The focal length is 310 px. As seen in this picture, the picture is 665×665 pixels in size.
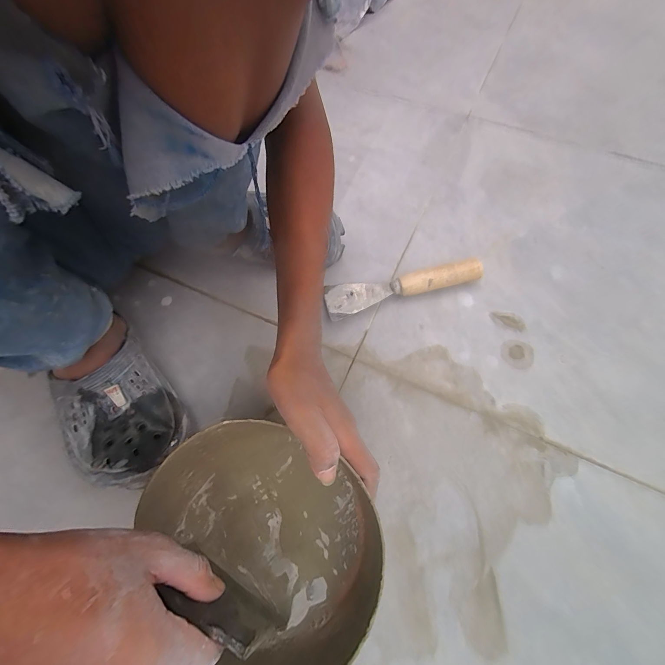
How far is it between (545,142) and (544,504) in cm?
64.8

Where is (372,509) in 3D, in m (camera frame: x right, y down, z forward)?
(0.028, 0.126, 0.220)

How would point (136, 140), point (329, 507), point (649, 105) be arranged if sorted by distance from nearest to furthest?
1. point (136, 140)
2. point (329, 507)
3. point (649, 105)

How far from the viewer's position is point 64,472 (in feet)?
1.118

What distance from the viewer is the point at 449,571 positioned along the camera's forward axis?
0.300 metres

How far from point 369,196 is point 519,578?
0.534m

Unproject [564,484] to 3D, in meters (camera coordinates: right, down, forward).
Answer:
(0.253, 0.165, 0.337)

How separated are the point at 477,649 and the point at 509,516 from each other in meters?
0.116

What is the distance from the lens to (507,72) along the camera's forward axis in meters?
0.715

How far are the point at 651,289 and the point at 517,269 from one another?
0.640ft

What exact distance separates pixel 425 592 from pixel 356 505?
4.56 inches

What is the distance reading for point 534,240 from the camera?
1.610ft

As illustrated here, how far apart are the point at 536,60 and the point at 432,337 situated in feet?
2.516

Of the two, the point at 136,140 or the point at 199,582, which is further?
the point at 199,582

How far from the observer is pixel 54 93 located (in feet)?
0.409

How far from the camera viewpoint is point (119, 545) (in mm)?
186

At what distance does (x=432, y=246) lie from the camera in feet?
1.597

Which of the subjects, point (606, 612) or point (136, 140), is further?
point (606, 612)

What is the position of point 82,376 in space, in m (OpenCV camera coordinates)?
(-0.262, 0.047, 0.324)

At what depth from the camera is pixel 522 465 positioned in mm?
346

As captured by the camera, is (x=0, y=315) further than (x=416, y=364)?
No

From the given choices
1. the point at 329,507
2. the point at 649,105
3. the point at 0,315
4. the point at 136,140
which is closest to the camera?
the point at 136,140

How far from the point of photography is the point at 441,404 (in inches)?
14.72
